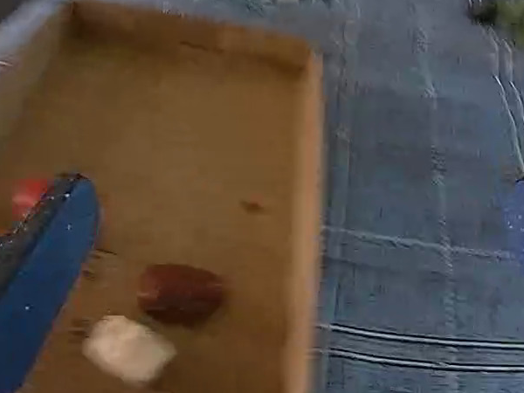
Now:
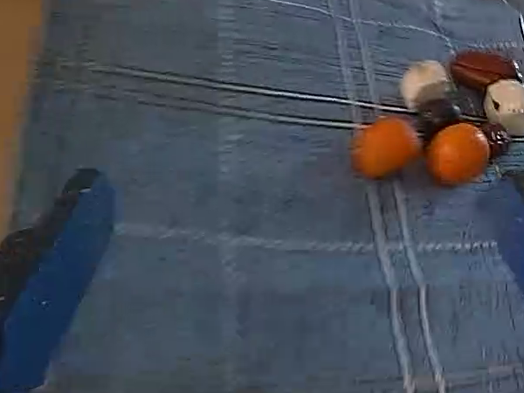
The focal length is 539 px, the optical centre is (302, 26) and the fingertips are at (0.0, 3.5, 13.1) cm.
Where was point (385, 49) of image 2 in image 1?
out of view
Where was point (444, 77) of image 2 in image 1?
out of view
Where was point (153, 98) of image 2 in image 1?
[386, 159]
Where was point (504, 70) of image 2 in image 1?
out of view
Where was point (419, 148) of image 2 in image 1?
out of view
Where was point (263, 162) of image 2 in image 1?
[464, 201]
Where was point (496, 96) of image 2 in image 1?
out of view
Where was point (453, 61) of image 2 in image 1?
out of view
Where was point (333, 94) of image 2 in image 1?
[509, 161]
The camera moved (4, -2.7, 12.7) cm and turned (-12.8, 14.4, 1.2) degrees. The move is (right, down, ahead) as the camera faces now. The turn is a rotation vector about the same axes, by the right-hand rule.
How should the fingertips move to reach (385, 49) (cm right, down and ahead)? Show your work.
Same point in image 1: out of view, so can't triangulate
Depth ~ 33.6 cm
Right of the camera = (x - centre x) * depth / focal length = (385 - 302) * 33.6 / 539 = 5.2 cm
Down from the camera = (y - centre y) * depth / focal length = (49 - 26) * 33.6 / 539 = 1.4 cm
From the fingertips = (right, down, depth) - fingertips = (5.2, 1.4, 33.6) - (0.0, 3.5, 13.1) = (5.2, -2.1, 20.5) cm
If I closed now, would that point be between the fingertips? no
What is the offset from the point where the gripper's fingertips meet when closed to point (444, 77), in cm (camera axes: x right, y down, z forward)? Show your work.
Same point in image 1: out of view, so can't triangulate
Depth ~ 29.6 cm
Right of the camera ~ 8.0 cm
Down from the camera ~ 2.8 cm
From the fingertips = (right, down, depth) - fingertips = (8.0, 2.8, 29.6) - (0.0, 3.5, 13.1) = (8.0, -0.7, 16.5) cm
If I closed now, would that point be between the fingertips? no
